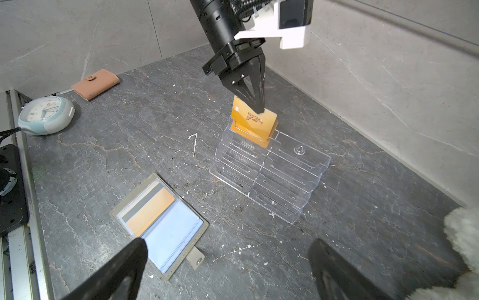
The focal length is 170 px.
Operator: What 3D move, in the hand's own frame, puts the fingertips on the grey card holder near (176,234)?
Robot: left 10 cm / down 17 cm / forward 14 cm
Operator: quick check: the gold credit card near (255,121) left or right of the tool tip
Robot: right
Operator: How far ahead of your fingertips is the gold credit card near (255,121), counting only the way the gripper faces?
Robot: 23 cm
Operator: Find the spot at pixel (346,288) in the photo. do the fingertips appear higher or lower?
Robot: higher
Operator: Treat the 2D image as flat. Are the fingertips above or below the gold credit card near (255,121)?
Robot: below
